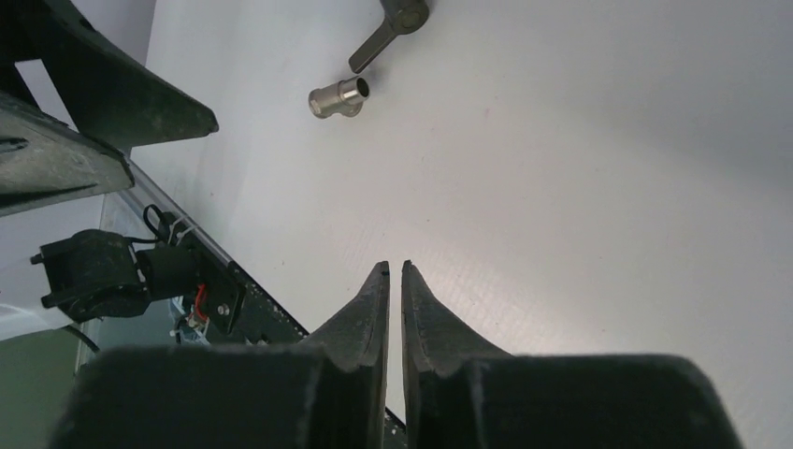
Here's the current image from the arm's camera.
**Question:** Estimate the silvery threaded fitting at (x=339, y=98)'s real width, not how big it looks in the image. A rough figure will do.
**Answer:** 3 cm

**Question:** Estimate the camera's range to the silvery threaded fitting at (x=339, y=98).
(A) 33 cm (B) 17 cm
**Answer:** (A) 33 cm

